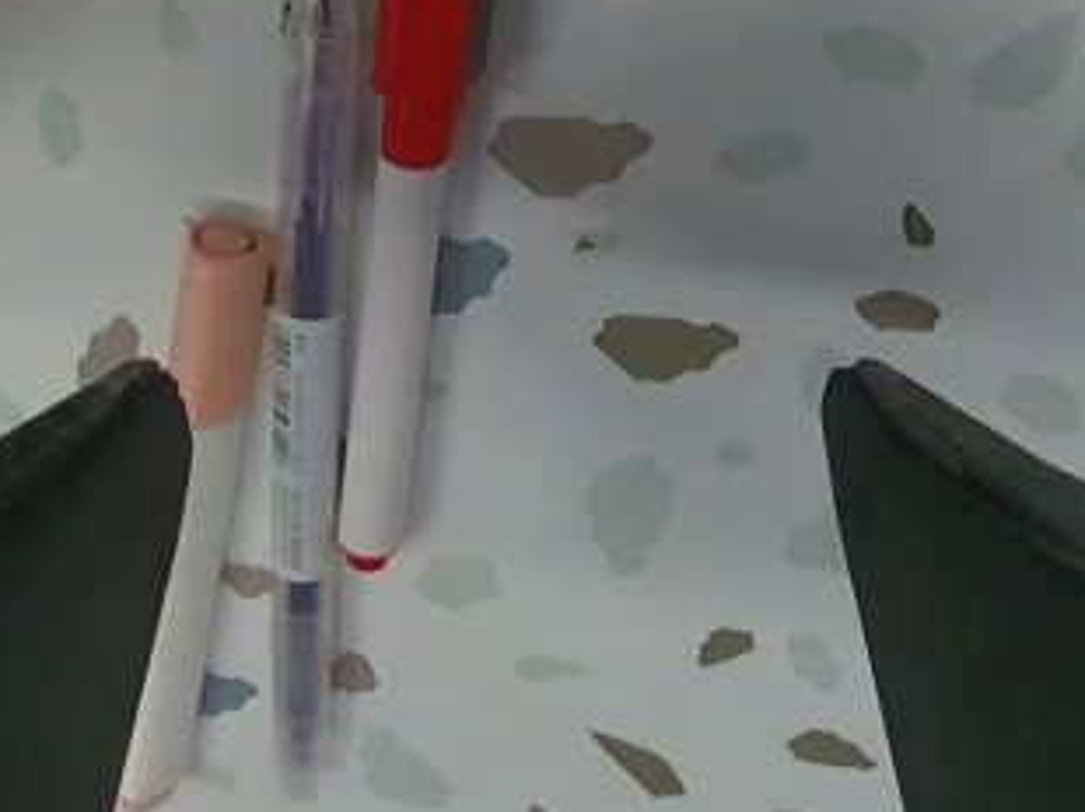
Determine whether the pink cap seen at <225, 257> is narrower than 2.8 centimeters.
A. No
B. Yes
B
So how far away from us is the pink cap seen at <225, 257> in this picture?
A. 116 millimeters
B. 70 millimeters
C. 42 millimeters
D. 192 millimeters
D
